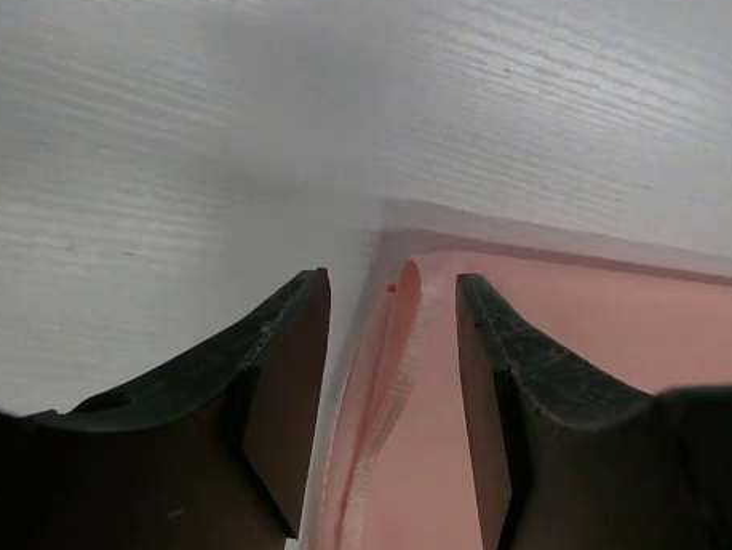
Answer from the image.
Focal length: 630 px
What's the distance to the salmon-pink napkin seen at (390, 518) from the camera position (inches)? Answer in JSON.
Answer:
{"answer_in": 9.3}
